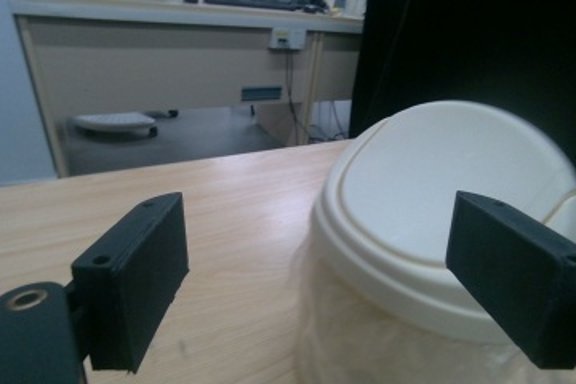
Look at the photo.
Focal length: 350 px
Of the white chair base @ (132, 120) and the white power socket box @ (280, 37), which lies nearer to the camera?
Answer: The white power socket box
